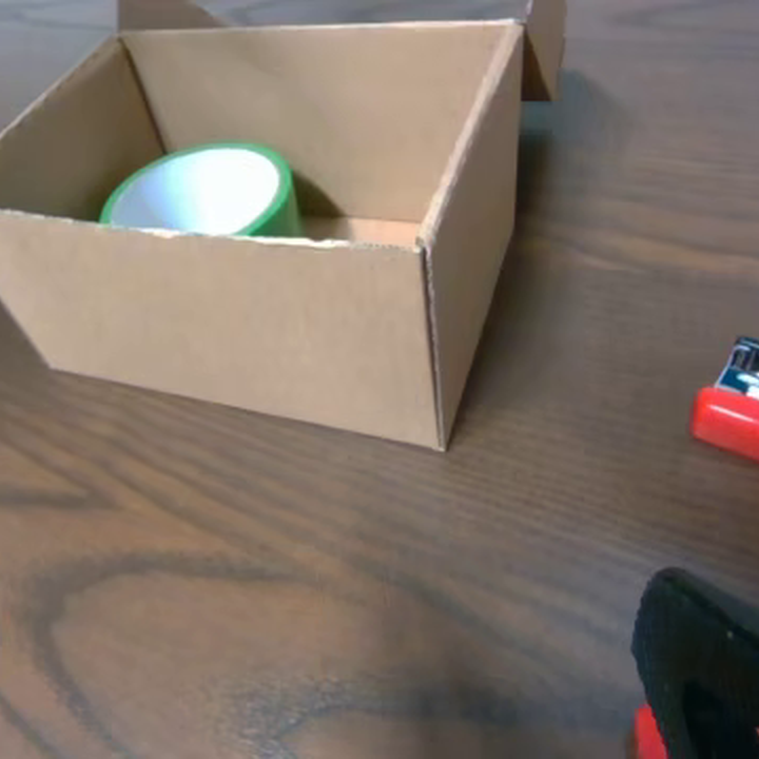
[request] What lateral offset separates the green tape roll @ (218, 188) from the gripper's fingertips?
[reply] left 1.8 in
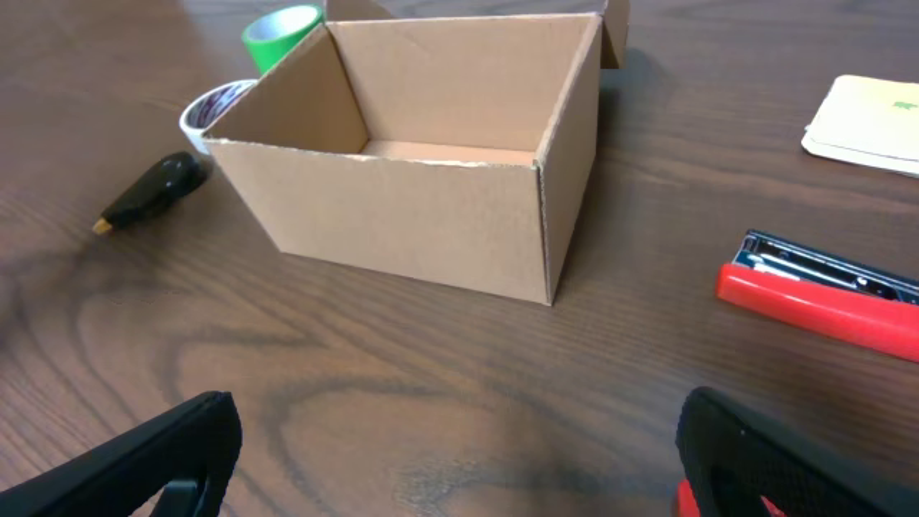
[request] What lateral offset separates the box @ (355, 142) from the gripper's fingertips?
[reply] left 3.2 in
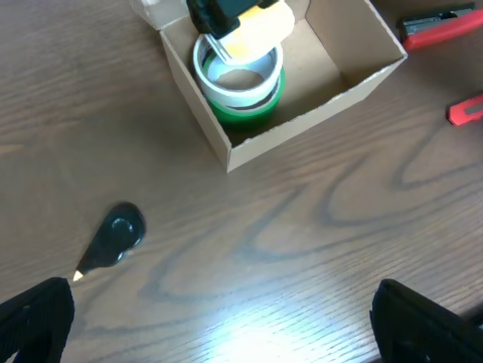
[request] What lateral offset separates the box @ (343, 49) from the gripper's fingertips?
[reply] right 5.7 in
